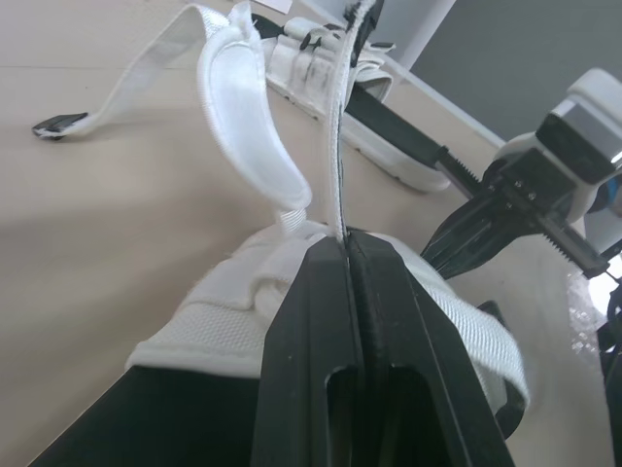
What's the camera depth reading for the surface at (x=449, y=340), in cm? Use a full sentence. Measured from the camera, the surface at (x=449, y=340) is 6 centimeters away.
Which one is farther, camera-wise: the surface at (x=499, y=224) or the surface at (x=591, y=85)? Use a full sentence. Looking at the surface at (x=499, y=224) and the surface at (x=591, y=85), the one further back is the surface at (x=499, y=224).
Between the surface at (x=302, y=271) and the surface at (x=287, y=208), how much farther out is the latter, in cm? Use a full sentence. Compared with the surface at (x=302, y=271), the surface at (x=287, y=208) is farther from the lens by 7 centimeters.
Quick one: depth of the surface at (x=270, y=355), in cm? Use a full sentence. The depth at the surface at (x=270, y=355) is 6 centimeters.
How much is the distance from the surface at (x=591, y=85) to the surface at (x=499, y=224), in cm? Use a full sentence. Taking depth into account, the surface at (x=591, y=85) and the surface at (x=499, y=224) are 8 centimeters apart.
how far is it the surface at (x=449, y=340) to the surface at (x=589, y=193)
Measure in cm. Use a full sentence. The distance of the surface at (x=449, y=340) from the surface at (x=589, y=193) is about 20 centimeters.
